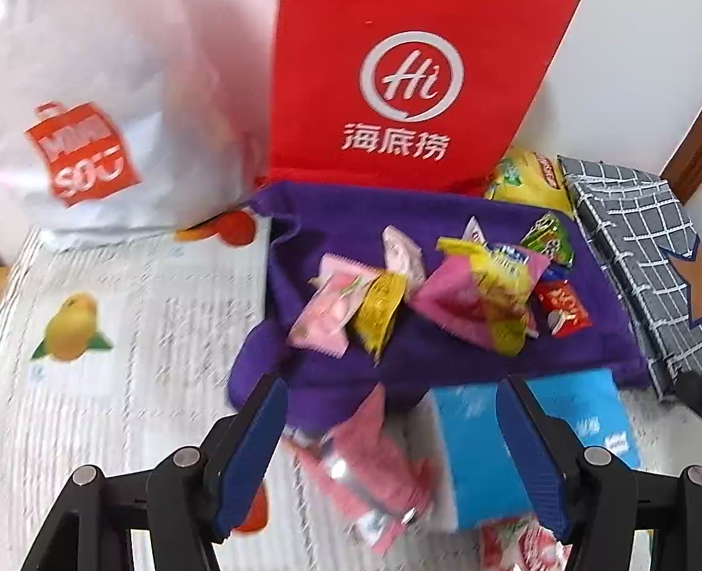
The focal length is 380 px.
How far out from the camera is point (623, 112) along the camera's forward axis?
415mm

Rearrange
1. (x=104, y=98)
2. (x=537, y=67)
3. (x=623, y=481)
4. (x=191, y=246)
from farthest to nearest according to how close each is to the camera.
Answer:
1. (x=191, y=246)
2. (x=537, y=67)
3. (x=104, y=98)
4. (x=623, y=481)

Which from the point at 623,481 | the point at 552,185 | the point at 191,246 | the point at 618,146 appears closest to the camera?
the point at 623,481

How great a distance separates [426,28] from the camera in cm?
23.6

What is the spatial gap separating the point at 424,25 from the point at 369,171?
15.0cm

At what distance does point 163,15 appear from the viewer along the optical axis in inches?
7.57

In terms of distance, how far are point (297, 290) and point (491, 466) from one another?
18.5 centimetres

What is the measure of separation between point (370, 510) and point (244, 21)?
0.416 meters

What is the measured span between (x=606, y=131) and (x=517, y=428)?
56.3 cm

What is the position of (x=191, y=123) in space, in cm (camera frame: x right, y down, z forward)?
(-12.8, -12.6, 26.0)

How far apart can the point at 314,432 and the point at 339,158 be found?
0.236m

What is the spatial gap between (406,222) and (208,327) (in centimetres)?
21.4

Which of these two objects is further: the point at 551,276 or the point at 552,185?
the point at 552,185

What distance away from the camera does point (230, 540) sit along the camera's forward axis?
0.191 m

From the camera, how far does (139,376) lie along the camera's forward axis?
24.8cm

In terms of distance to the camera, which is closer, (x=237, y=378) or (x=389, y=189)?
(x=237, y=378)

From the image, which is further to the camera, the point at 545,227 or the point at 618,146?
the point at 618,146

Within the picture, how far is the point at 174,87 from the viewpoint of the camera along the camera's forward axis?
0.226 meters

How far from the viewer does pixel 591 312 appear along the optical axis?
32.5cm

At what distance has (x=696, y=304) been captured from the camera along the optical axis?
0.353 meters

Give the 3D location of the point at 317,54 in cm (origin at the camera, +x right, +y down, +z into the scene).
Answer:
(-3.0, -17.6, 25.1)

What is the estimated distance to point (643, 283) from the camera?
0.314m

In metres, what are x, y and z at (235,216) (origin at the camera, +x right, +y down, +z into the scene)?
(-0.115, -0.067, 0.360)
